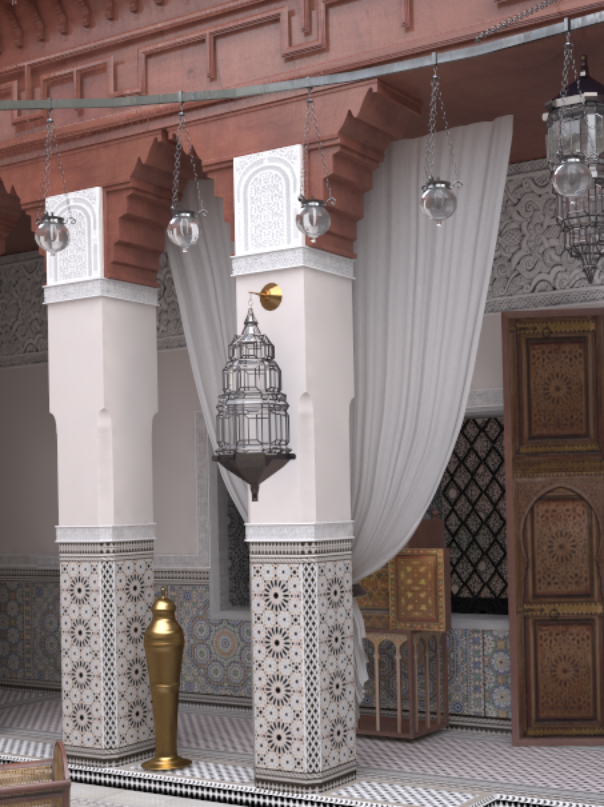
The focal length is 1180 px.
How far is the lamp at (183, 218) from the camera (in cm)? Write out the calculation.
Edges: (181, 92), (168, 238)
Physical size: about 34.0 cm
Size in the image = sqrt((181 - 168)^2 + (238 - 92)^2) = 147 px
Depth = focal length * physical size / size in the image = 1180 * 34.0 / 147 = 272.9 cm
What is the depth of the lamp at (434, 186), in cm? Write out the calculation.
Edges: (436, 64), (422, 210)
Physical size: about 31.4 cm
Size in the image = sqrt((436 - 422)^2 + (210 - 64)^2) = 147 px
Depth = focal length * physical size / size in the image = 1180 * 31.4 / 147 = 252.1 cm
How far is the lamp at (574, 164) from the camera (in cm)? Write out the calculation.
Edges: (567, 18), (566, 197)
Physical size: about 36.0 cm
Size in the image = sqrt((567 - 566)^2 + (197 - 18)^2) = 179 px
Depth = focal length * physical size / size in the image = 1180 * 36.0 / 179 = 237.3 cm
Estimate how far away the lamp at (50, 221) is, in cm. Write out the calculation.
Edges: (52, 110), (37, 244)
Physical size: about 31.5 cm
Size in the image = sqrt((52 - 37)^2 + (244 - 110)^2) = 135 px
Depth = focal length * physical size / size in the image = 1180 * 31.5 / 135 = 275.3 cm
